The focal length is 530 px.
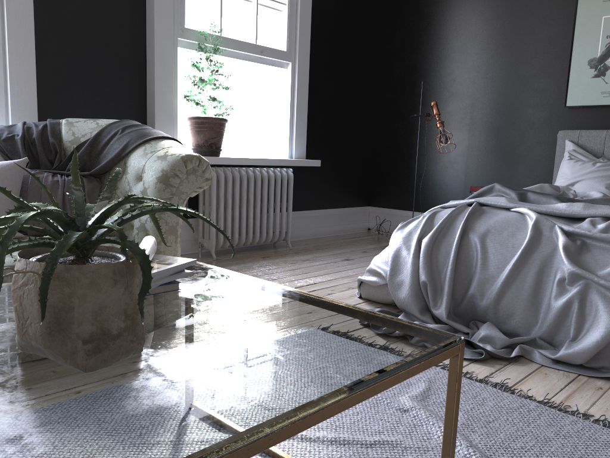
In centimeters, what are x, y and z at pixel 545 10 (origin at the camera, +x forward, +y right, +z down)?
(525, 240, -228)

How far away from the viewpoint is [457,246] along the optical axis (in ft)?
9.97

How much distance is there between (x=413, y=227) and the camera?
134 inches

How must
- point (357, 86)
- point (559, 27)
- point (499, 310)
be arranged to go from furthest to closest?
point (357, 86) > point (559, 27) > point (499, 310)

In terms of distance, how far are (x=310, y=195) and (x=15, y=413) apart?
17.8ft

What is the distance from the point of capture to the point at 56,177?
10.1ft

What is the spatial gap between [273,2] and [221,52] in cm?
98

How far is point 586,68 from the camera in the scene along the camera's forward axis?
5005 mm

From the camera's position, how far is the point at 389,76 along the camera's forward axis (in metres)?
6.58

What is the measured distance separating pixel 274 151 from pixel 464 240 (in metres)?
3.23

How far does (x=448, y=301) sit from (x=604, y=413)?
0.97 m

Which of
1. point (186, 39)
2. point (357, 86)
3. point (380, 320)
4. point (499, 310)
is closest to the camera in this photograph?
point (380, 320)

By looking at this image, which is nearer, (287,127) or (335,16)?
(287,127)

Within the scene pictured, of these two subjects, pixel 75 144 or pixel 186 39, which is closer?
pixel 75 144

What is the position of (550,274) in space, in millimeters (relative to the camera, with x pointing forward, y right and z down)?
(2754, 1281, 183)

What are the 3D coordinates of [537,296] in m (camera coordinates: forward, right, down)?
(2.75, 1.21, 0.29)

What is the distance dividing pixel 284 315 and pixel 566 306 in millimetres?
1865

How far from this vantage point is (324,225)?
633 centimetres

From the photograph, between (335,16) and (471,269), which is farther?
(335,16)

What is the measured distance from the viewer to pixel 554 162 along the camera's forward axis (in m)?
5.19

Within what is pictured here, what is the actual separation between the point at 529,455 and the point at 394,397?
54 cm

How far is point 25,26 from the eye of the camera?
3.62 m

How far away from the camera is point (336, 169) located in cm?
640
